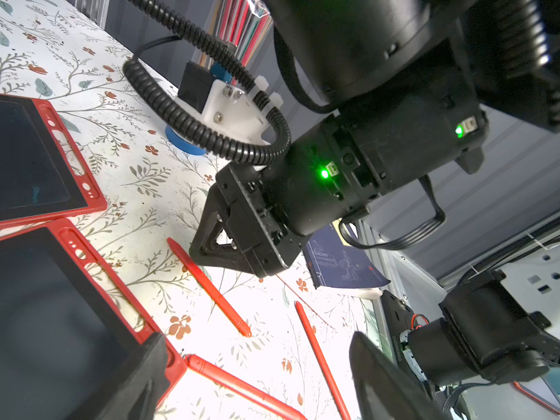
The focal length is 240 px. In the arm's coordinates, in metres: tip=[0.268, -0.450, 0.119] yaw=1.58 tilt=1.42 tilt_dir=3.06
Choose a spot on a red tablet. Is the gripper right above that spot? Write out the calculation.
Red tablet: pixel (0, 178)
Where the gripper would land: (172, 414)
Error right in the picture ≈ -0.168 m
Error up in the picture ≈ 0.107 m
Picture right, in the arm's axes = (cos(yaw), sin(yaw)) = (cos(1.58), sin(1.58)) = (-0.009, 1.000)
Picture up, in the arm's axes = (-sin(yaw), cos(yaw)) = (-1.000, -0.009)
Move = error right × picture right + error up × picture up = -0.168 × (-0.009, 1.000) + 0.107 × (-1.000, -0.009) = (-0.105, -0.169) m
Goal = tip + move = (0.268, -0.450) + (-0.105, -0.169) = (0.163, -0.619) m
Distance to move = √((-0.105)² + (-0.169)²) = 0.199 m
Lined up (within 0.02 m)? 0.199 ≥ 0.02, so no
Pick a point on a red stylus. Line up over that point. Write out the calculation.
Red stylus: pixel (215, 295)
Where the gripper would land: (172, 414)
Error right in the picture ≈ 0.015 m
Error up in the picture ≈ 0.082 m
Picture right, in the arm's axes = (cos(yaw), sin(yaw)) = (cos(1.58), sin(1.58)) = (-0.009, 1.000)
Picture up, in the arm's axes = (-sin(yaw), cos(yaw)) = (-1.000, -0.009)
Move = error right × picture right + error up × picture up = 0.015 × (-0.009, 1.000) + 0.082 × (-1.000, -0.009) = (-0.082, 0.014) m
Goal = tip + move = (0.268, -0.450) + (-0.082, 0.014) = (0.186, -0.436) m
Distance to move = √((-0.082)² + 0.014²) = 0.083 m
Lined up to begin with (within 0.02 m)? 0.083 ≥ 0.02, so no
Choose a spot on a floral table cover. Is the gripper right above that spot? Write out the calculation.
Floral table cover: pixel (16, 47)
Where the gripper would land: (172, 414)
Error right in the picture ≈ -0.279 m
Error up in the picture ≈ 0.284 m
Picture right, in the arm's axes = (cos(yaw), sin(yaw)) = (cos(1.58), sin(1.58)) = (-0.009, 1.000)
Picture up, in the arm's axes = (-sin(yaw), cos(yaw)) = (-1.000, -0.009)
Move = error right × picture right + error up × picture up = -0.279 × (-0.009, 1.000) + 0.284 × (-1.000, -0.009) = (-0.281, -0.282) m
Goal = tip + move = (0.268, -0.450) + (-0.281, -0.282) = (-0.013, -0.732) m
Distance to move = √((-0.281)² + (-0.282)²) = 0.398 m
Lined up (within 0.02 m)? 0.398 ≥ 0.02, so no
